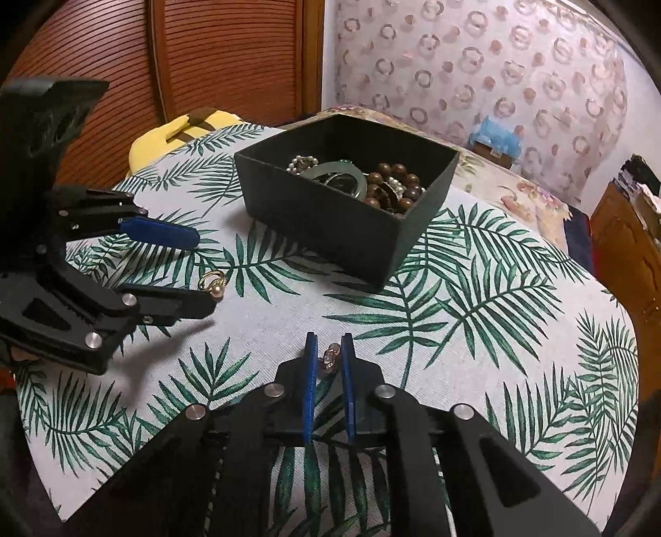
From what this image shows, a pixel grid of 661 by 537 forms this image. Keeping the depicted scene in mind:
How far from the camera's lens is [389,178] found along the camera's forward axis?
0.194 m

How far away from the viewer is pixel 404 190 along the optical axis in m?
0.190

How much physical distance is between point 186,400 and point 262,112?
3.942 feet

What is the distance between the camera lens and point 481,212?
0.211 meters

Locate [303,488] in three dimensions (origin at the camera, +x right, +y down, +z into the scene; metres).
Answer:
(-0.012, 0.097, 0.088)

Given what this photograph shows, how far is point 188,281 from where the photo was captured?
0.519ft

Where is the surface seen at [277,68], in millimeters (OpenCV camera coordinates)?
(-236, -963, 849)

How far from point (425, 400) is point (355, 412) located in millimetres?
64

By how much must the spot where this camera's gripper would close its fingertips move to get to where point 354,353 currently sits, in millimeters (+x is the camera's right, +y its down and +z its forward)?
(9, -6, -28)

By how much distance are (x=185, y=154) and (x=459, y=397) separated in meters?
0.417

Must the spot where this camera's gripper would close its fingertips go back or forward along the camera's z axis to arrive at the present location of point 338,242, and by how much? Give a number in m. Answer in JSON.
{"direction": "forward", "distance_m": 0.020}

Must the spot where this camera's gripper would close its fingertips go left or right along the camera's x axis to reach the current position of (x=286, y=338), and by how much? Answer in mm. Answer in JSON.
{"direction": "left", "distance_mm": 24}

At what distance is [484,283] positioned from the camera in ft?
0.526

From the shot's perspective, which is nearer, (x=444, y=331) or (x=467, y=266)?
(x=444, y=331)

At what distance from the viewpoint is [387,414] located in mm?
69

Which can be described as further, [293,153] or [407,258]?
[293,153]

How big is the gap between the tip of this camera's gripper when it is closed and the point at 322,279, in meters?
0.049

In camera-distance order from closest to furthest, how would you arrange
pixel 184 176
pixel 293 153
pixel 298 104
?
pixel 293 153
pixel 184 176
pixel 298 104

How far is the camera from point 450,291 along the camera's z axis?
0.513ft

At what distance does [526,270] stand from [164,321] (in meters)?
0.257

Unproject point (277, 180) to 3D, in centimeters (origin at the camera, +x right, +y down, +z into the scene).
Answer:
(-3.1, -6.0, 14.5)

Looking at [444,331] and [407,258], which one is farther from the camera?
[407,258]

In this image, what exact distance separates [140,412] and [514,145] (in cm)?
207.7

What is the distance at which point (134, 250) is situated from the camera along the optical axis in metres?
0.178

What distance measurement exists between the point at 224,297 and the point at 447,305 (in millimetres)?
142

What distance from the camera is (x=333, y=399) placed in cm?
11.6

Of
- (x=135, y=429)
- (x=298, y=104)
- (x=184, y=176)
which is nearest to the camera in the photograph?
(x=135, y=429)
